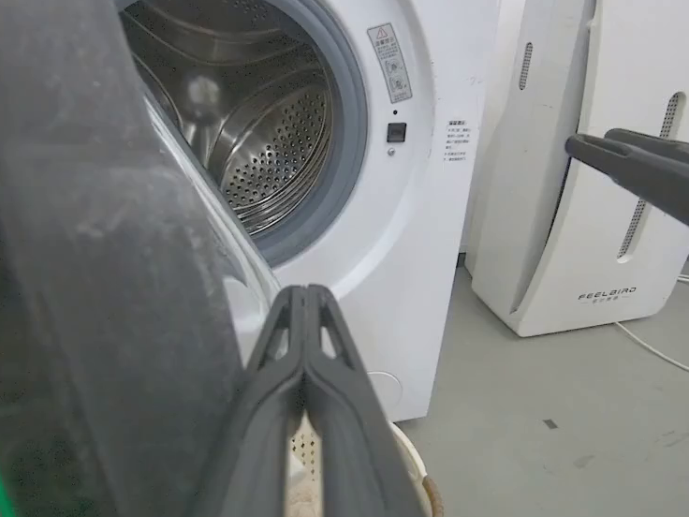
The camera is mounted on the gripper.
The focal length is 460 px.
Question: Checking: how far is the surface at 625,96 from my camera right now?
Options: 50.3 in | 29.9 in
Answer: 29.9 in

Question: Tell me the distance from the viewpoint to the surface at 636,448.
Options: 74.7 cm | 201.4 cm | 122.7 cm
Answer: 74.7 cm

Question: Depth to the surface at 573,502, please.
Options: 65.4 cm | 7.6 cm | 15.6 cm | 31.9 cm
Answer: 65.4 cm

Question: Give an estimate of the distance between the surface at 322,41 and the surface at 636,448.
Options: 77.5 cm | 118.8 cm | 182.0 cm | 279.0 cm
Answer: 77.5 cm

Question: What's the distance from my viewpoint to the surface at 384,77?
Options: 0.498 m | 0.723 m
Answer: 0.498 m

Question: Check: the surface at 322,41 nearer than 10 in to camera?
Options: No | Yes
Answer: No

